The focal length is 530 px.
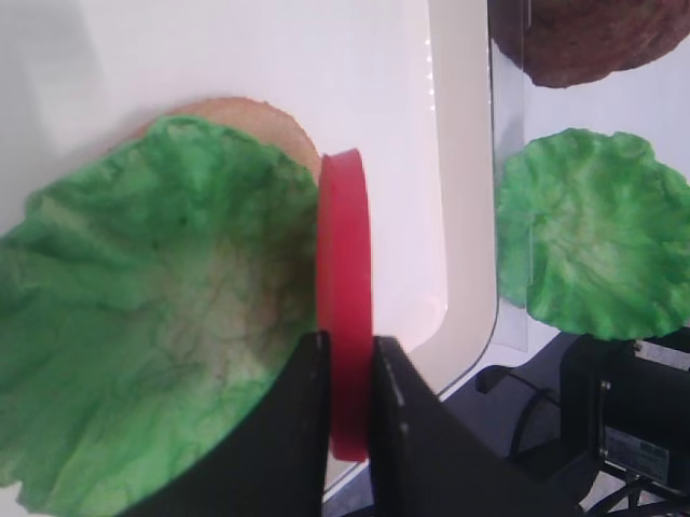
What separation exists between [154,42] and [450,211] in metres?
0.16

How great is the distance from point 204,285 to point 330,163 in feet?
0.20

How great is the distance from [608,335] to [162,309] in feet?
0.83

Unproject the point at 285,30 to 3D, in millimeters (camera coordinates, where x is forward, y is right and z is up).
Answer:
(184, -21, 71)

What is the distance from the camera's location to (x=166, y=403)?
154 millimetres

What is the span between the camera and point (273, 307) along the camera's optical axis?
0.577 ft

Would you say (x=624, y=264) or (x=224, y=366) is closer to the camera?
(x=224, y=366)

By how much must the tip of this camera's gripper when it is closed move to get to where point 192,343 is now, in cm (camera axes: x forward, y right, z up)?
(3.5, -4.6, -0.4)

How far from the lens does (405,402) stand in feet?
0.28

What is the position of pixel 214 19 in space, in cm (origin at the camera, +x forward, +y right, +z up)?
(16.5, -4.1, 6.7)

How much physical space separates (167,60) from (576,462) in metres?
0.47

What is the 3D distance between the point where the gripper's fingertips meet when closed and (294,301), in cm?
6.4

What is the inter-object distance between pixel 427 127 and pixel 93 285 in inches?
6.56

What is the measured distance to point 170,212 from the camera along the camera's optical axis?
0.14m

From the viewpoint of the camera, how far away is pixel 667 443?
425 millimetres

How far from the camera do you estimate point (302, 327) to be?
186 millimetres

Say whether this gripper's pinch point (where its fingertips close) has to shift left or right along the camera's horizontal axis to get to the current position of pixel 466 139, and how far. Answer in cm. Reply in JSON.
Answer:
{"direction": "right", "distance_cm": 5.5}

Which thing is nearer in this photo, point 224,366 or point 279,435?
point 279,435

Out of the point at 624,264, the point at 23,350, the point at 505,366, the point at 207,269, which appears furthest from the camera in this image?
the point at 505,366

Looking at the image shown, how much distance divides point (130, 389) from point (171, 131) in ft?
0.23

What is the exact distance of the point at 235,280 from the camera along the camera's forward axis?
164 millimetres

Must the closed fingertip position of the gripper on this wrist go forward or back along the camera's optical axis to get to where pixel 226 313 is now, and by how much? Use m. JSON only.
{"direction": "forward", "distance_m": 0.042}

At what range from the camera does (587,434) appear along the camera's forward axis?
46.1cm

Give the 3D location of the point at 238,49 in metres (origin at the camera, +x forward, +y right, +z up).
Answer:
(0.173, -0.035, 0.060)

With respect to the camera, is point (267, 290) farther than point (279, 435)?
Yes

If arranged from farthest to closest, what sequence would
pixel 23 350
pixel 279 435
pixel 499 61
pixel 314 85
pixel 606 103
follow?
pixel 606 103, pixel 499 61, pixel 314 85, pixel 23 350, pixel 279 435

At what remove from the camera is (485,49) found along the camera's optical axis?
0.754 feet
